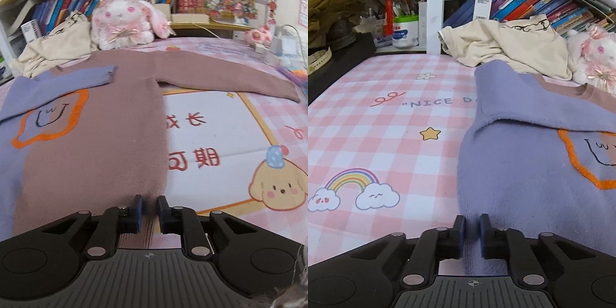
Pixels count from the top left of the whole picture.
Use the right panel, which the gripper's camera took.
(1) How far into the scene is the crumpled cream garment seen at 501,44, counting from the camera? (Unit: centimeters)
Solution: 43.4 cm
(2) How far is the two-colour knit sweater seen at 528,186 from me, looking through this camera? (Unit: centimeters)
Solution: 18.3 cm
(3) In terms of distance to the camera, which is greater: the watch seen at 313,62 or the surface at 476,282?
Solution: The watch seen at 313,62
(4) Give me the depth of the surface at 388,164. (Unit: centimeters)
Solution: 21.3 cm
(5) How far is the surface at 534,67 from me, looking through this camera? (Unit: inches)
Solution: 17.3 in
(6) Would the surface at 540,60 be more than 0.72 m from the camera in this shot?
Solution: Nope
